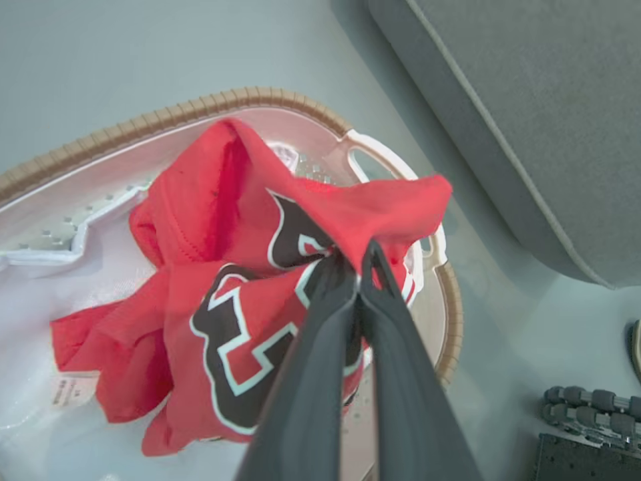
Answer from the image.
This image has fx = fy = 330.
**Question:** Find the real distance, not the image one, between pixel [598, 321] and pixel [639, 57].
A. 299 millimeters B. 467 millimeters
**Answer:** B

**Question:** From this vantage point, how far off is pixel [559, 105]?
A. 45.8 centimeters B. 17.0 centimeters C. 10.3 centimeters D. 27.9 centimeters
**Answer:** D

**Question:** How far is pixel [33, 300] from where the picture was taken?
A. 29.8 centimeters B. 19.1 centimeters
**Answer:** B

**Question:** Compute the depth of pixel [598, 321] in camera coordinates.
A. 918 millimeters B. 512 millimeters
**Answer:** B

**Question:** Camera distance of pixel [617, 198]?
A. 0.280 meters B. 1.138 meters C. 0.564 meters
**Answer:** A

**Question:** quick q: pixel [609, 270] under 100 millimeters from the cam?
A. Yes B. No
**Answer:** B

